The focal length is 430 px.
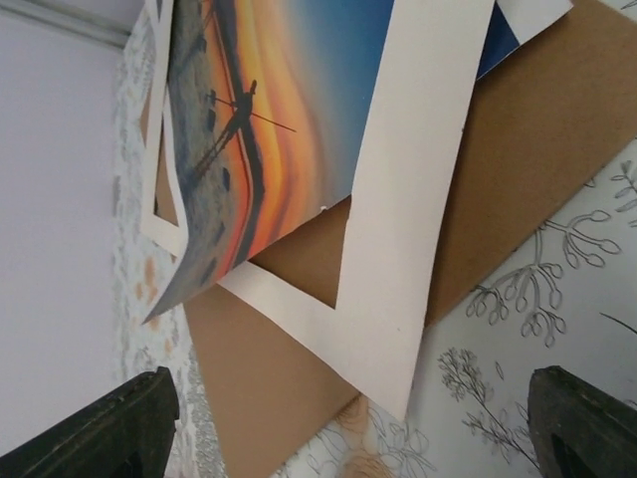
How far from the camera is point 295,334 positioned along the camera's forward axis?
223mm

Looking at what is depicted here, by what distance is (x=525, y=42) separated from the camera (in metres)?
0.14

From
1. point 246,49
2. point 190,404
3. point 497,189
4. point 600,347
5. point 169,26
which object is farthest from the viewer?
point 169,26

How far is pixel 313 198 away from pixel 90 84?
0.55 m

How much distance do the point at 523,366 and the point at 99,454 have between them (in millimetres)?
122

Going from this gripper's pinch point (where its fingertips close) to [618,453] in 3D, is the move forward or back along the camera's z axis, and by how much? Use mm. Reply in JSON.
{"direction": "back", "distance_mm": 34}

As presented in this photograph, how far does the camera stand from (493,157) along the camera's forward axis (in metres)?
0.15

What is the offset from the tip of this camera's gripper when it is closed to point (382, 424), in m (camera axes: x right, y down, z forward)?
(0.020, 0.045, 0.088)

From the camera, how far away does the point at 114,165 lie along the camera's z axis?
592 millimetres

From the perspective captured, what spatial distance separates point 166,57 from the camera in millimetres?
432

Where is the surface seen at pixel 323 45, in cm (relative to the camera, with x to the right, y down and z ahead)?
(0.3, -10.3, 22.7)

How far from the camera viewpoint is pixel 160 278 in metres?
0.42

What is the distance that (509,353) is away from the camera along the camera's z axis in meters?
0.14

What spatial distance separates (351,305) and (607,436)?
12.1cm

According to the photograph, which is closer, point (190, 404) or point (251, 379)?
point (251, 379)

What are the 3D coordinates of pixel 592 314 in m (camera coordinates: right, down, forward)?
(0.080, 0.022, 0.121)

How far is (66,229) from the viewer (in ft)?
1.80

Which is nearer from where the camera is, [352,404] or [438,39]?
[438,39]

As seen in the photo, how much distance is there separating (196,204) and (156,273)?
11.8 centimetres

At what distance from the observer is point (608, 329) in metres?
0.12

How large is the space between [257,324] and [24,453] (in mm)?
201

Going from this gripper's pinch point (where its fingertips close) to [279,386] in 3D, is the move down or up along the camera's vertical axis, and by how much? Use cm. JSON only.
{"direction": "down", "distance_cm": 4.8}

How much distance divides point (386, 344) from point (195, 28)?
341 mm

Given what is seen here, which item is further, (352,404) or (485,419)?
(352,404)

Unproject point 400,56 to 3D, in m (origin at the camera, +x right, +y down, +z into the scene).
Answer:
(0.033, -0.073, 0.169)

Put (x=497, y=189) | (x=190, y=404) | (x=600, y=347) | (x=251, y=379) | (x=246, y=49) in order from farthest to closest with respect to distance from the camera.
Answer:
1. (x=190, y=404)
2. (x=246, y=49)
3. (x=251, y=379)
4. (x=497, y=189)
5. (x=600, y=347)

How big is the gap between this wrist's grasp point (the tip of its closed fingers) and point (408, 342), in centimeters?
6.3
